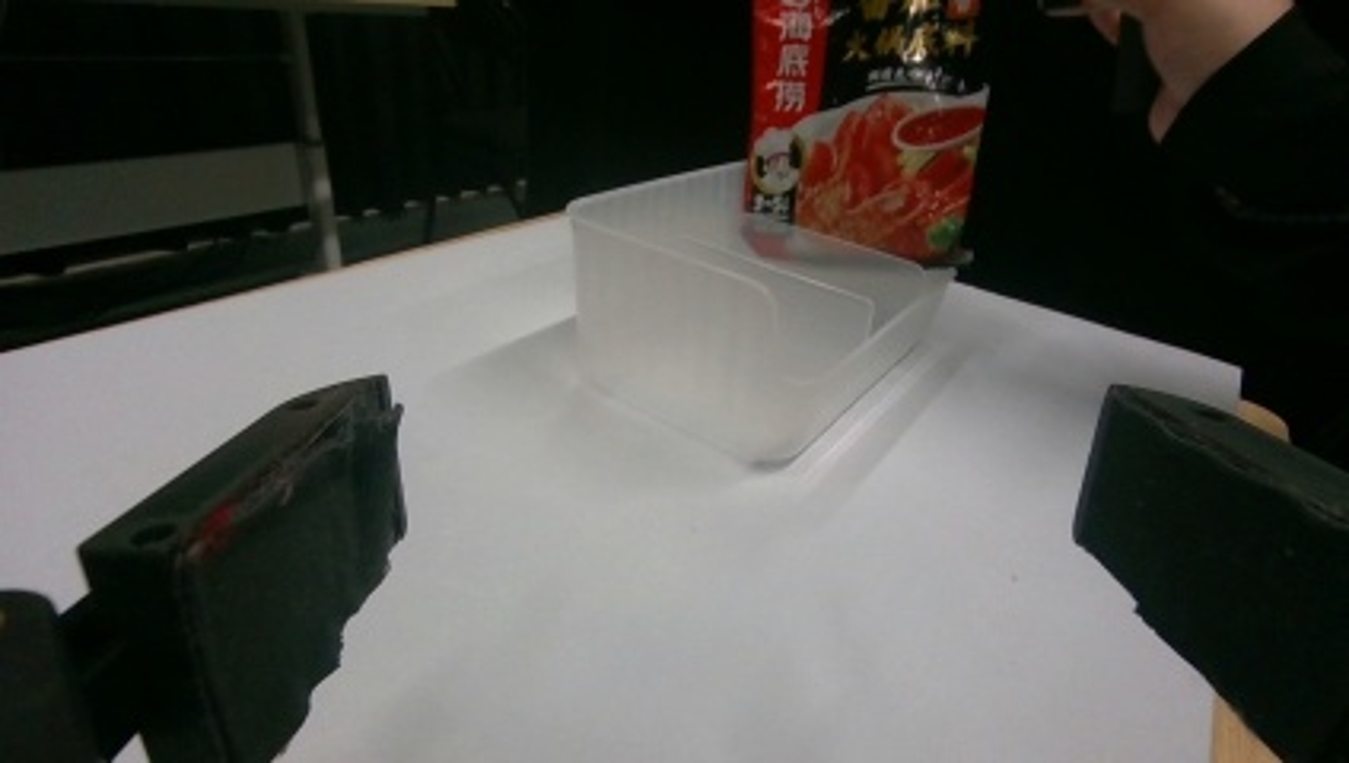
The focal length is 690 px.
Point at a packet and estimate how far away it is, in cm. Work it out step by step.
Location: (870, 81)
Opposite edges: (752, 122), (977, 134)
Apparent span = sqrt((977 - 752)**2 + (134 - 122)**2) = 225 px
Physical span ~ 13.6 cm
Distance = focal length * physical span / apparent span = 690 * 13.6 / 225 = 41.7 cm
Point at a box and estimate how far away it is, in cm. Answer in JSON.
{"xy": [746, 319], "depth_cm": 28.4}
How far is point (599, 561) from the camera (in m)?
0.262
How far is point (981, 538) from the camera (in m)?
0.295
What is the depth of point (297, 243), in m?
2.116
